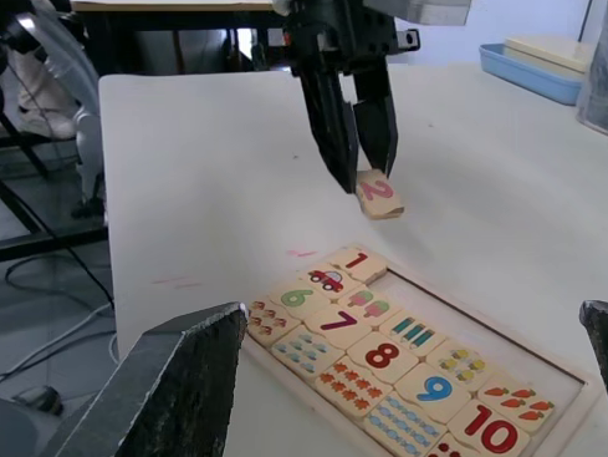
Should a centred tool travel towards or away from the left side of the frame to grab the puzzle board at pixel (451, 402)?
away from

Sweeping your eyes across from the left edge, would the puzzle board at pixel (451, 402) be seen after or before the midpoint?
after

To put the tile at pixel (422, 386) at the image centre by sliding the object itself, should it move left or right?
left

After a vertical flip of this frame, where would the tile at pixel (422, 386) appear: right or left?
right

